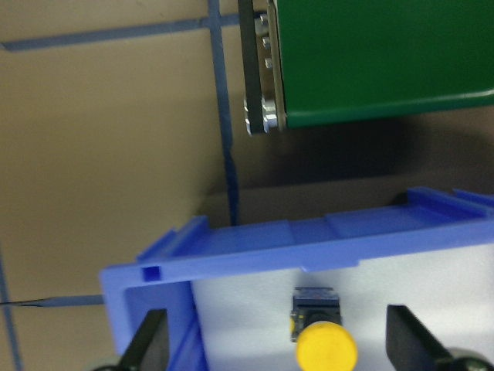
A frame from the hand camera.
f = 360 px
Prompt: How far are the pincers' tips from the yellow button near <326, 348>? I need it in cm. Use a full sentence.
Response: From the end effector fingertips to the yellow button near <326, 348> it is 8.9 cm.

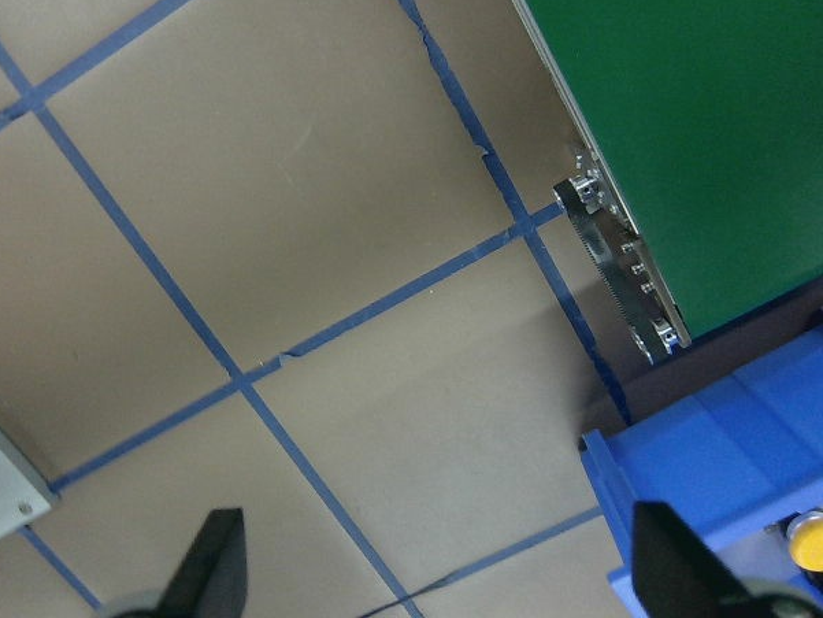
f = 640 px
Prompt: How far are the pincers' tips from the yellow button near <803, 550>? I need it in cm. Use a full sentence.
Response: From the end effector fingertips to the yellow button near <803, 550> it is 39.8 cm.

